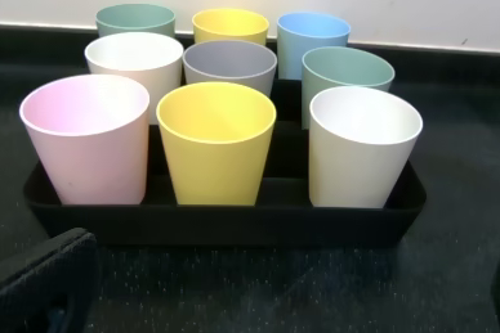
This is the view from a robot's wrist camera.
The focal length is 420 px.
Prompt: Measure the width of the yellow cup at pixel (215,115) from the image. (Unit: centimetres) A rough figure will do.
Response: 7 cm.

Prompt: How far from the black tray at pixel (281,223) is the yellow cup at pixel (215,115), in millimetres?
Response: 97 mm.

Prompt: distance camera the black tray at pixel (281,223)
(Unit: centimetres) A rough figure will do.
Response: 29 cm.

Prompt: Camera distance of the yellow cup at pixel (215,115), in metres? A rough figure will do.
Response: 0.32 m.

